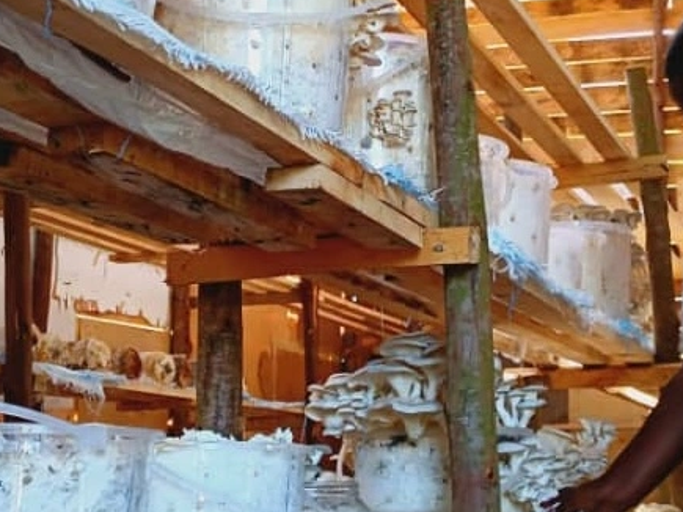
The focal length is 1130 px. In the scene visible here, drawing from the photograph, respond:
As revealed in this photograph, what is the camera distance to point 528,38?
8.23ft

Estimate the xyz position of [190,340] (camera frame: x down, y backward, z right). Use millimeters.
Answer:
(412, -5516, -740)

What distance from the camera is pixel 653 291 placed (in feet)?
11.1

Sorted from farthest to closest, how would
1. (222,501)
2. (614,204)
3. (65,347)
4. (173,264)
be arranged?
(614,204) > (65,347) > (173,264) > (222,501)

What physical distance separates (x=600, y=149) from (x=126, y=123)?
8.24ft

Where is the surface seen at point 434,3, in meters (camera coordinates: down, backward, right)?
(-0.39, -1.77, 0.14)

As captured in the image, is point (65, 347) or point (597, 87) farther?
point (597, 87)

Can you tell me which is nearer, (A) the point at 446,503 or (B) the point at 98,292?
(A) the point at 446,503

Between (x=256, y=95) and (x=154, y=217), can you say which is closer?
(x=256, y=95)

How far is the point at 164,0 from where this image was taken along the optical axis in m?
1.29

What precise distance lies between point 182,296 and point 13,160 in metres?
4.16

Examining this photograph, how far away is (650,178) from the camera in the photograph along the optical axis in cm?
346

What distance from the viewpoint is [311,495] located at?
1679 millimetres

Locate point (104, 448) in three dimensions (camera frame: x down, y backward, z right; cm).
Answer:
(18, -102, -22)

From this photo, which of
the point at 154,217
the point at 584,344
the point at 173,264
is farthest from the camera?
the point at 584,344

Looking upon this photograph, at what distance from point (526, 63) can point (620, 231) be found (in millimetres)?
606

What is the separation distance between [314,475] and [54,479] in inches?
35.0

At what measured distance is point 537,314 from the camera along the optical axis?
2.41m

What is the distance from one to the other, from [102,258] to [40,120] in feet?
12.9

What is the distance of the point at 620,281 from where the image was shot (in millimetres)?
3052

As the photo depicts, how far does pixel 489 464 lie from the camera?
1.61 meters

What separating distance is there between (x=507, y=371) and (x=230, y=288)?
70.1 inches

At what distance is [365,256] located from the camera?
5.62 feet
